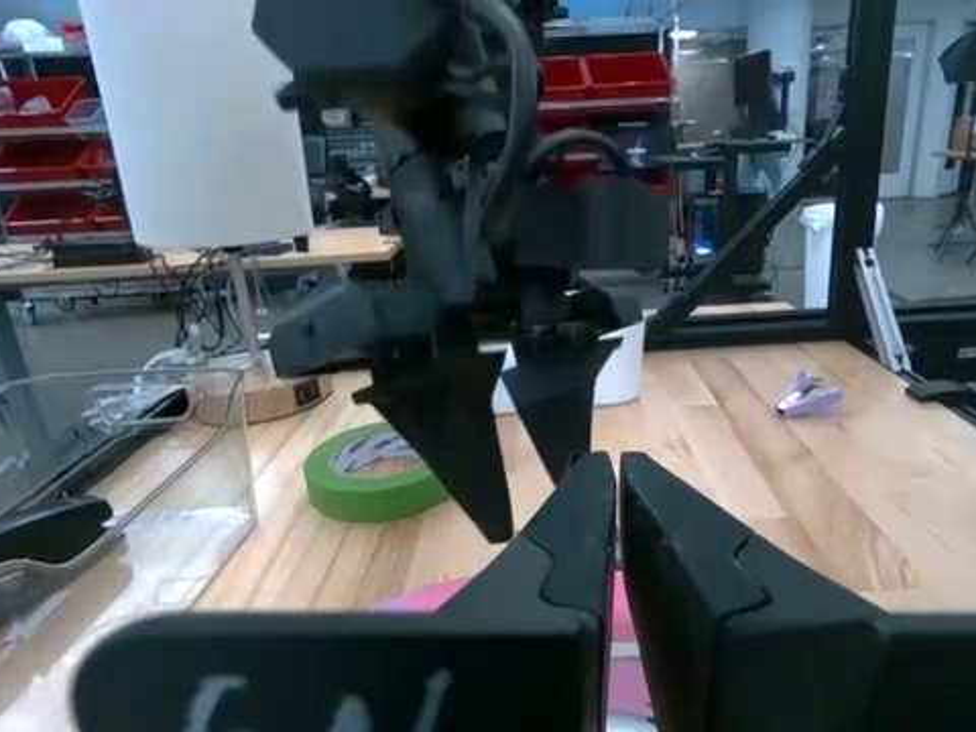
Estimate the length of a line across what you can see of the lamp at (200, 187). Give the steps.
True size ≈ 15.4 cm
Edge pixels: (126, 205), (304, 164)
Apparent size = √((304 − 126)² + (205 − 164)²) = 183 px
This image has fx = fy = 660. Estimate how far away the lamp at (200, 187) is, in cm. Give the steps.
Depth = focal length × true size / apparent size = 660 × 15.4 / 183 = 55.5 cm
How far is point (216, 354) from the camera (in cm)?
70.9
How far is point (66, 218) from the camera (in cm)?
252.7
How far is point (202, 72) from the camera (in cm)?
52.9
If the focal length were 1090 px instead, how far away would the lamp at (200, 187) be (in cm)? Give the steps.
Depth = focal length × true size / apparent size = 1090 × 15.4 / 183 = 91.7 cm
